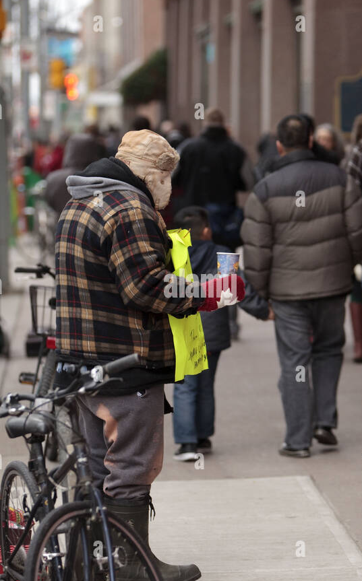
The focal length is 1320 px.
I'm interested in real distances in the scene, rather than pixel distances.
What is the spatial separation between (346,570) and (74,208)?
2129 mm

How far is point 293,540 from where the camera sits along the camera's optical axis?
21.3 feet

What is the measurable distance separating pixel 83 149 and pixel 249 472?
3.44 metres

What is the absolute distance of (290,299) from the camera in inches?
322

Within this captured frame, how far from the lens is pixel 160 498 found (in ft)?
23.9

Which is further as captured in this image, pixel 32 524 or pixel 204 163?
pixel 204 163

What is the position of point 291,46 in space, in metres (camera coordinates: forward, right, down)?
(21.60, 1.81, -4.00)

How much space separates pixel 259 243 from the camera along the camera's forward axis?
8.22 metres

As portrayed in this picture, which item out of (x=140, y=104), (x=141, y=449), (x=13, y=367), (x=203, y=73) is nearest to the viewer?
(x=141, y=449)

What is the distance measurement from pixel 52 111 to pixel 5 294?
49003 mm

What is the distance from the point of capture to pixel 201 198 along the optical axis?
12.7 metres

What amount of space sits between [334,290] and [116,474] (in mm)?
3127

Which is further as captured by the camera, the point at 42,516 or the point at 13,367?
the point at 13,367

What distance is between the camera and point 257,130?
2496 centimetres

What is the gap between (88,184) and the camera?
5200 millimetres

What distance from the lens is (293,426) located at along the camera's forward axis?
27.1ft

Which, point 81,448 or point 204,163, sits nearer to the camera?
point 81,448

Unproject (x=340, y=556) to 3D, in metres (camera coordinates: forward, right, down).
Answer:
(6.18, 0.75, 1.26)

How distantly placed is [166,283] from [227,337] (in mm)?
3231

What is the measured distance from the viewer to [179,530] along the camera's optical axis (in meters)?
6.71

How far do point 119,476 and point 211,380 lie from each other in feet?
9.30

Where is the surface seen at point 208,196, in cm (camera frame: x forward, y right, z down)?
(1273, 27, -91)

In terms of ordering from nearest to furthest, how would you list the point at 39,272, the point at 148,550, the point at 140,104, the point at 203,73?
1. the point at 148,550
2. the point at 39,272
3. the point at 203,73
4. the point at 140,104
